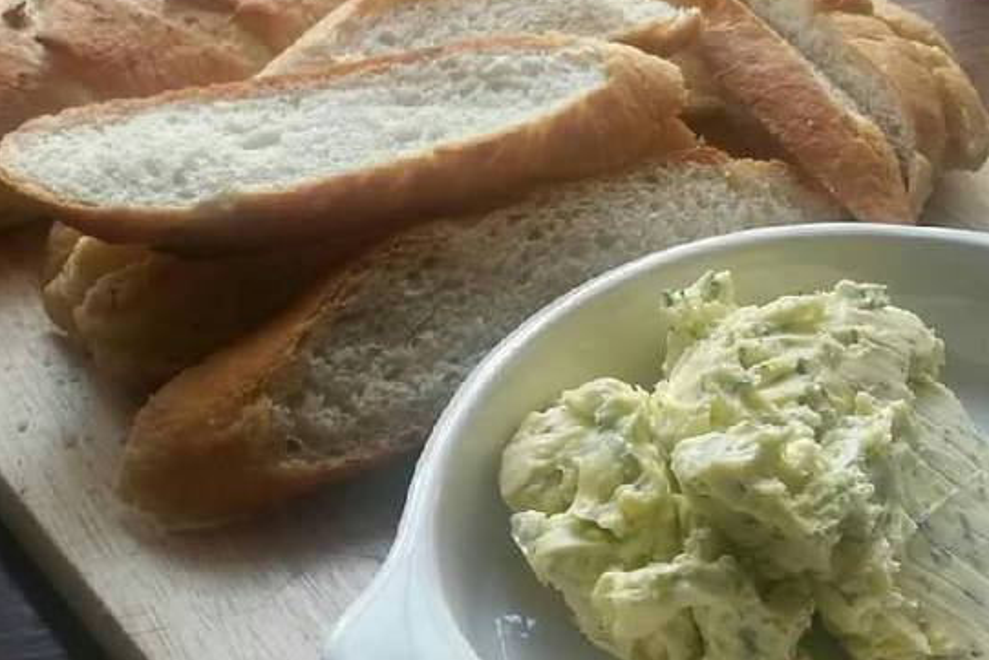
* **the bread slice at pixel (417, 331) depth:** 46 centimeters
